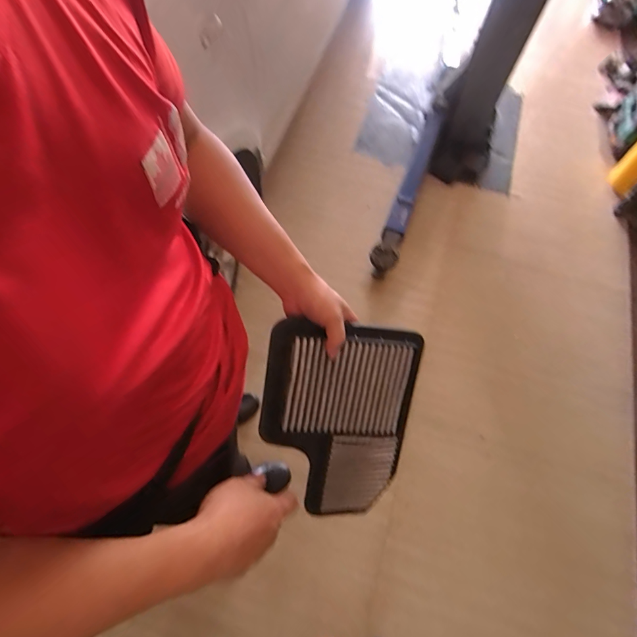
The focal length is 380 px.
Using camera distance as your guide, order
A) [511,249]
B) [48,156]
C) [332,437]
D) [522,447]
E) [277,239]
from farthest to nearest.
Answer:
[511,249]
[522,447]
[332,437]
[277,239]
[48,156]

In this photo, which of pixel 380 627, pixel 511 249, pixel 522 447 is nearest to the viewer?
pixel 380 627

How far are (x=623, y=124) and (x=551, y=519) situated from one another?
210.1 centimetres

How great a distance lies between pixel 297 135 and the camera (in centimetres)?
211.7

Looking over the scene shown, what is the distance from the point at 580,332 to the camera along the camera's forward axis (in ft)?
5.61

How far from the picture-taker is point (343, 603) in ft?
3.81

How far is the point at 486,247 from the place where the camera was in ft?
6.16

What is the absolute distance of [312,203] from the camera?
78.80 inches

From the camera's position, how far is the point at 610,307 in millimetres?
1749

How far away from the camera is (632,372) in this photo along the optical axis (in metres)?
1.63

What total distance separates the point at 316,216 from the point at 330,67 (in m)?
0.92

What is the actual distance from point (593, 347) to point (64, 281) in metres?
1.99

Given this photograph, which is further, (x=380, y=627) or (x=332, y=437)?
(x=380, y=627)

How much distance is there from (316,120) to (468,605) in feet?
7.40

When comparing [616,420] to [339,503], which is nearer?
[339,503]

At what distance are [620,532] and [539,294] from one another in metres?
0.98

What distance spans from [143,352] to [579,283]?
6.743ft

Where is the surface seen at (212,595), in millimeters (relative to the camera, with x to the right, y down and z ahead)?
(-325, 846, 1172)

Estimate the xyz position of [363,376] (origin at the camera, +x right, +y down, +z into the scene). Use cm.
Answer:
(6.4, 8.2, 54.3)

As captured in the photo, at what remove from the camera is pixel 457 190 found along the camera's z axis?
194.9cm

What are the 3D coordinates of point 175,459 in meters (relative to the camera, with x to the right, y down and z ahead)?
(-0.152, 0.150, 0.408)

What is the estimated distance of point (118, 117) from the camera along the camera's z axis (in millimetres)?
231

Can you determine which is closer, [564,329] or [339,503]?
[339,503]
